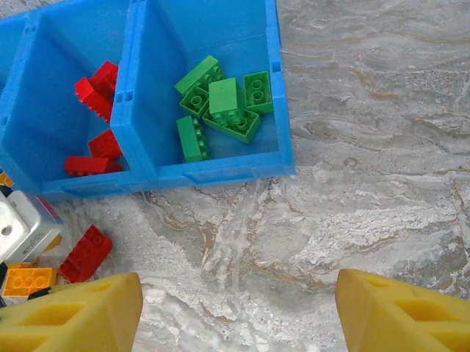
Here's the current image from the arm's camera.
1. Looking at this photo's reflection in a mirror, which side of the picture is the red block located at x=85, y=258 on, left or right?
right
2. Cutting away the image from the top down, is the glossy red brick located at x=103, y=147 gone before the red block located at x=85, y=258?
yes
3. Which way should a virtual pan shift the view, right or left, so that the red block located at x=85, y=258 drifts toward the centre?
left
